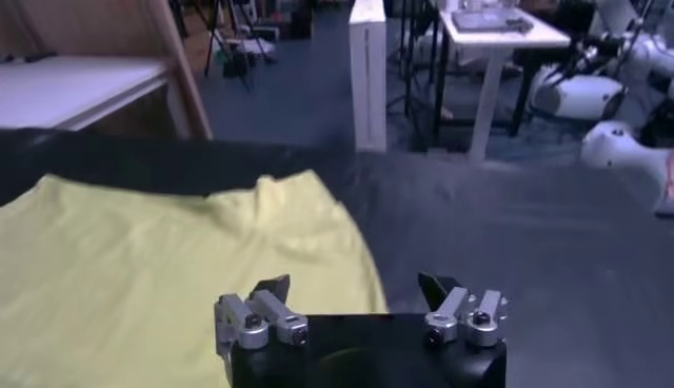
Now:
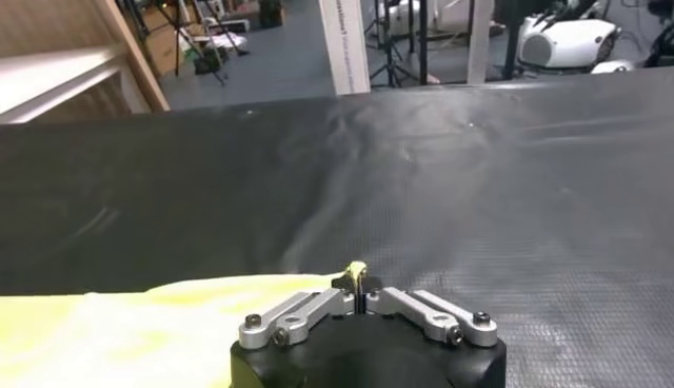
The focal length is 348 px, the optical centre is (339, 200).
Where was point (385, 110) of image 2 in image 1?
[393, 177]
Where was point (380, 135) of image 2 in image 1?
[386, 200]
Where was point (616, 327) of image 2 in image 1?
out of view
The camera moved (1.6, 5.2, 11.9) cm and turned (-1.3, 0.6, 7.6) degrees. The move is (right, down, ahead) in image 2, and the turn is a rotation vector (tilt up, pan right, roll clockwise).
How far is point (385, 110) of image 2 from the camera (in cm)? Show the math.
Same point in image 1: (393, 177)
Lens distortion: small
Without the rotation = (393, 177) rotated by (1.3, -0.6, -7.6) degrees = (385, 162)
Shift in y = 162 - 110 = 52 px
Pixels from centre = 162 - 200 = -38 px
Depth = (focal length * move down - pixels from centre * move ahead) / shift = (348 * 5.2 - (-38) * 11.9) / 52 = (1809.6 - (-452.2)) / 52 = 2261.8 / 52 = 43.5 cm
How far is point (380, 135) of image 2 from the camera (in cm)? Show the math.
Same point in image 1: (386, 200)
Lens distortion: small
Without the rotation = (386, 200) rotated by (1.3, -0.6, -7.6) degrees = (381, 186)
Shift in y = 186 - 135 = 51 px
Pixels from centre = 186 - 200 = -14 px
Depth = (focal length * move down - pixels from centre * move ahead) / shift = (348 * 5.2 - (-14) * 11.9) / 51 = (1809.6 - (-166.6)) / 51 = 1976.2 / 51 = 38.7 cm
